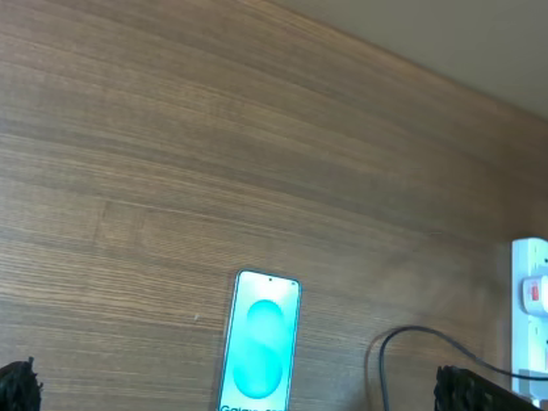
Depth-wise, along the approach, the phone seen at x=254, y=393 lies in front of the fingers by 9.0 inches.
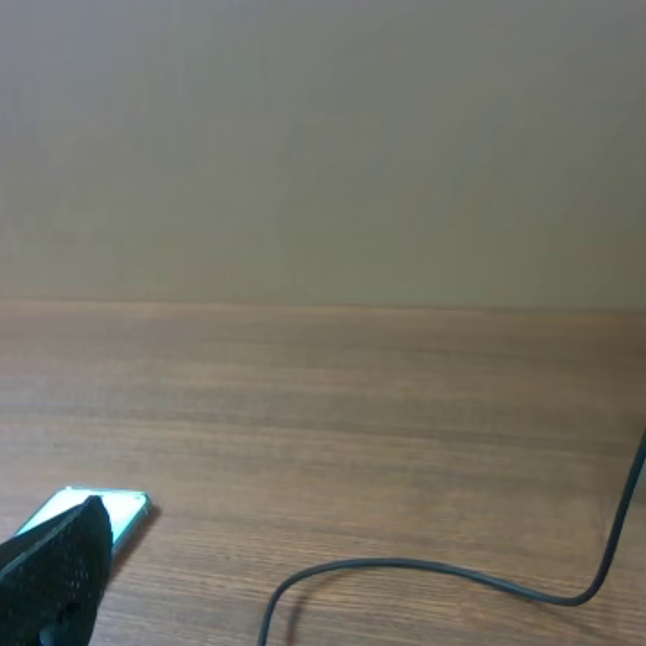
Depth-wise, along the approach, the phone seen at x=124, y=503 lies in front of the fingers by 8.4 inches.
